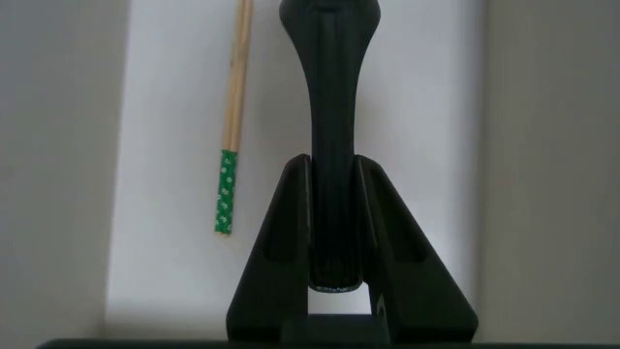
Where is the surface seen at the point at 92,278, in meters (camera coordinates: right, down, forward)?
(-0.182, 0.088, 0.264)

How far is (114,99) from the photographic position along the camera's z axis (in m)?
0.277

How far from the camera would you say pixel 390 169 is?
277mm

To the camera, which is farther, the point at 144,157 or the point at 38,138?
the point at 144,157

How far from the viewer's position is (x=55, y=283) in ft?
0.752

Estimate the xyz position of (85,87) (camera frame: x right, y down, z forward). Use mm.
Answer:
(-174, -68, 246)

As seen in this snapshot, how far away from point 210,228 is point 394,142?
0.182m

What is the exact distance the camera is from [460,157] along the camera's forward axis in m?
0.273

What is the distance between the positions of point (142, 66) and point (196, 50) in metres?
0.051

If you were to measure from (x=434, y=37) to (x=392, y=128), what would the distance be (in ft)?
0.299

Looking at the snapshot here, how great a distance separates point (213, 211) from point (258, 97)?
111 millimetres

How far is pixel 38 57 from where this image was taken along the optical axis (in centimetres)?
20.8

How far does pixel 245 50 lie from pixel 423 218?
0.718ft

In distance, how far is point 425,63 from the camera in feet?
0.923

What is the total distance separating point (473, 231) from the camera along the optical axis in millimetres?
269

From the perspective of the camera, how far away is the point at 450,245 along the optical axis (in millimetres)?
270

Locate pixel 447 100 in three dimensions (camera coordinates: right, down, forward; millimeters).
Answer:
(123, -65, 278)

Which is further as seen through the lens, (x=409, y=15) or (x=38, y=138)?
(x=409, y=15)

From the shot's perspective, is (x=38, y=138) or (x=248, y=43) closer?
(x=38, y=138)

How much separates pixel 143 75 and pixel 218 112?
0.252ft

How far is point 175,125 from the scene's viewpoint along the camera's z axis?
28.8 cm
